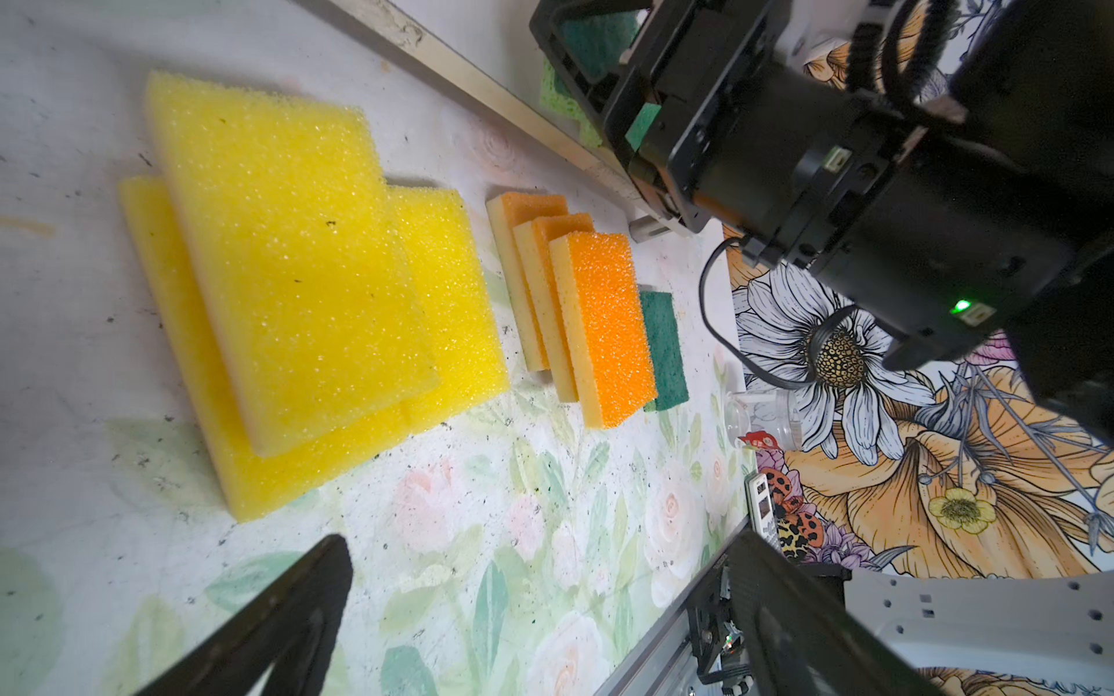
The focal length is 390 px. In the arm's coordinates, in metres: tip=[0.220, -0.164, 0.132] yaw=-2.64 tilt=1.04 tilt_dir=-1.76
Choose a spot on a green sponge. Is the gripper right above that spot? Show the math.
Green sponge: pixel (659, 315)
Going straight down, the gripper lands at: (334, 511)
Offset right in the picture ~ 0.295 m
Offset up in the picture ~ 0.151 m
Picture right, in the arm's axes = (cos(yaw), sin(yaw)) = (cos(-2.64), sin(-2.64)) = (-0.877, -0.481)
Picture up, in the arm's axes = (-sin(yaw), cos(yaw)) = (0.481, -0.877)
Move = offset right * picture right + offset up * picture up = 0.295 * (-0.877, -0.481) + 0.151 * (0.481, -0.877) = (-0.186, -0.274) m
New position = tip + move = (0.220, -0.164) + (-0.186, -0.274) = (0.034, -0.438) m
Length of the move = sqrt((-0.186)**2 + (-0.274)**2) = 0.331 m
Lined up (within 0.02 m)? 0.331 >= 0.02, so no
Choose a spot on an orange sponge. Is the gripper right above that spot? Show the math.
Orange sponge: pixel (593, 264)
Going straight down, the gripper lands at: (334, 511)
Offset right in the picture ~ 0.115 m
Offset up in the picture ~ 0.131 m
Picture right, in the arm's axes = (cos(yaw), sin(yaw)) = (cos(-2.64), sin(-2.64)) = (-0.877, -0.481)
Picture up, in the arm's axes = (-sin(yaw), cos(yaw)) = (0.481, -0.877)
Move = offset right * picture right + offset up * picture up = 0.115 * (-0.877, -0.481) + 0.131 * (0.481, -0.877) = (-0.038, -0.170) m
New position = tip + move = (0.220, -0.164) + (-0.038, -0.170) = (0.182, -0.334) m
Length of the move = sqrt((-0.038)**2 + (-0.170)**2) = 0.174 m
Lined up (within 0.02 m)? 0.174 >= 0.02, so no
